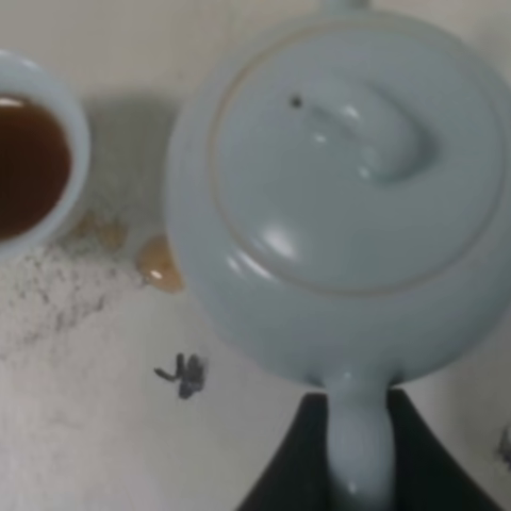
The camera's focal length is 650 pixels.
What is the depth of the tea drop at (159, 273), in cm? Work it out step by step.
True span ≈ 1.7 cm
Edges: (147, 242), (166, 291)
Span in the image = √((166 - 147)² + (291 - 242)²) = 53 px
Distance = focal length × true span / span in the image = 650 × 1.7 / 53 = 20.8 cm
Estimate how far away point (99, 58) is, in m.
0.216
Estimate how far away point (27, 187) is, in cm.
17.7
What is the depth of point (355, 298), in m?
0.117
